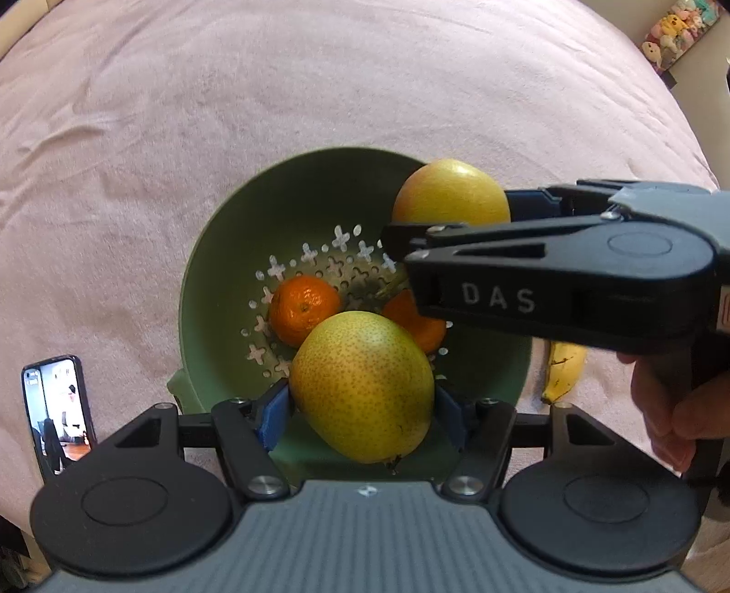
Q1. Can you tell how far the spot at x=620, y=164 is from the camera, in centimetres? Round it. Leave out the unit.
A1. 39

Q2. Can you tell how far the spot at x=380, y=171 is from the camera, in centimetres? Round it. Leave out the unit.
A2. 20

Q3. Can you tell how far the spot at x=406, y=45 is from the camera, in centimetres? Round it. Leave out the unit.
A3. 36

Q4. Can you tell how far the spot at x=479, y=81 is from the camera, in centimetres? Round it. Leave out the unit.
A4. 37

